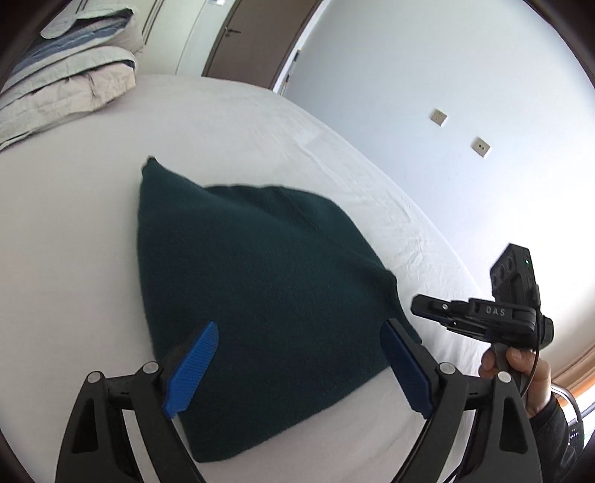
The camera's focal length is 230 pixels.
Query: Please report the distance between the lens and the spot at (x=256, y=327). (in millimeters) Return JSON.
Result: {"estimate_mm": 172}
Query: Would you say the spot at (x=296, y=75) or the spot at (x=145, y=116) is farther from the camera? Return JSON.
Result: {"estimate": "spot at (x=296, y=75)"}
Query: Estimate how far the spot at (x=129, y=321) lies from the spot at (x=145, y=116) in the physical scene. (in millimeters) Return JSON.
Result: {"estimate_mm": 494}
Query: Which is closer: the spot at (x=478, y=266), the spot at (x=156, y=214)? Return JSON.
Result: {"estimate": "spot at (x=156, y=214)"}
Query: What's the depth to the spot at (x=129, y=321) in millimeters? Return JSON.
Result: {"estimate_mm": 150}
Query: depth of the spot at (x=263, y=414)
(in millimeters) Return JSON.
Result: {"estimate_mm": 135}
